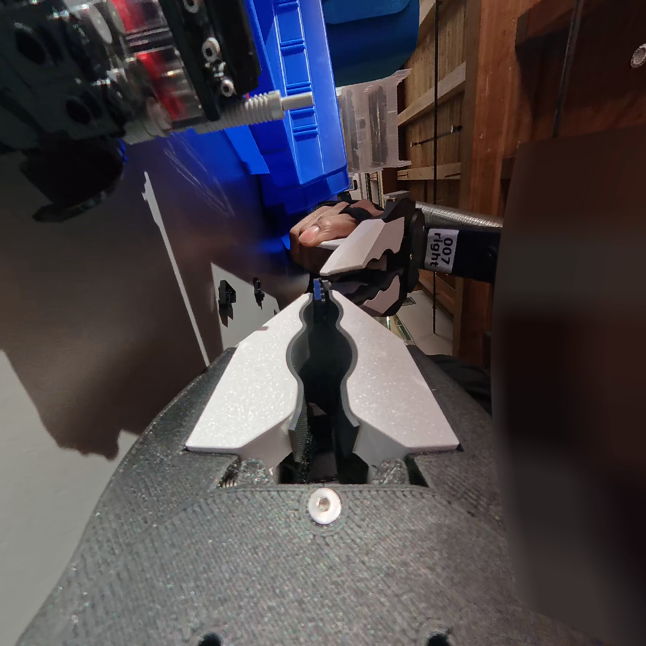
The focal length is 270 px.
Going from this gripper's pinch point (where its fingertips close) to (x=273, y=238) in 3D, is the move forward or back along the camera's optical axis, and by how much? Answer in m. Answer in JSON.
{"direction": "forward", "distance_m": 0.211}

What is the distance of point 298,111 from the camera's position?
28.1 centimetres

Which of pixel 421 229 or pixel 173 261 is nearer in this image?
pixel 173 261

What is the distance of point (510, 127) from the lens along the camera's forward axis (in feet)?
10.356

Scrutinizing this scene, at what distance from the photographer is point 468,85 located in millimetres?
3161

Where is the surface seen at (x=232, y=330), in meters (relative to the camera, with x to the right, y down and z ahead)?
(-0.057, 0.005, 0.172)

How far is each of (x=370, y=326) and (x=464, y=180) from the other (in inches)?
170.69

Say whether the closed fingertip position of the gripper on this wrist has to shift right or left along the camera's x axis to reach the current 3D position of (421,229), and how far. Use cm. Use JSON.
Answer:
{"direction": "right", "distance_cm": 9.0}

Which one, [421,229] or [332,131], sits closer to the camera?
[421,229]

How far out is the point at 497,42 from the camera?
9.241 feet

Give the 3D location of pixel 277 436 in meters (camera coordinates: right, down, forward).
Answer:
(-0.011, 0.028, 0.068)

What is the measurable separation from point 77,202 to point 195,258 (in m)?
0.085

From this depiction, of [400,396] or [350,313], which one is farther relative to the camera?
[350,313]

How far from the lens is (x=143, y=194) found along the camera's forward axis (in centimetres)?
10.6

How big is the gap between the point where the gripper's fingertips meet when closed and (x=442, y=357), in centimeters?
35.3

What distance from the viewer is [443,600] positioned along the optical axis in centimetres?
4.0

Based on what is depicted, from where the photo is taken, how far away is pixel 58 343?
65mm

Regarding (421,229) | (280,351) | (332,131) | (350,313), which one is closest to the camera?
(280,351)

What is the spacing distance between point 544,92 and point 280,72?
13.952 ft

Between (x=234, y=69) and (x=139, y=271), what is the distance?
0.070 metres

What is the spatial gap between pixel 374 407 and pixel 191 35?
0.100 m

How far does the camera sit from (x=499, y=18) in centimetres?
273.8

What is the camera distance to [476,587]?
0.135 feet

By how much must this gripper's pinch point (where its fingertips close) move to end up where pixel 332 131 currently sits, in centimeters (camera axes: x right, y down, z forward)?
(0.9, -18.5, 13.2)

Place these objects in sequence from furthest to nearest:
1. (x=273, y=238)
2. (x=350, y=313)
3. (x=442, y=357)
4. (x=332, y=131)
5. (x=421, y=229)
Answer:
(x=442, y=357), (x=273, y=238), (x=332, y=131), (x=421, y=229), (x=350, y=313)

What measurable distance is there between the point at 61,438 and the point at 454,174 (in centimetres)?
540.6

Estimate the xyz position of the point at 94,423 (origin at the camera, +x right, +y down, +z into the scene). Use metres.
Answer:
(-0.060, 0.026, 0.071)
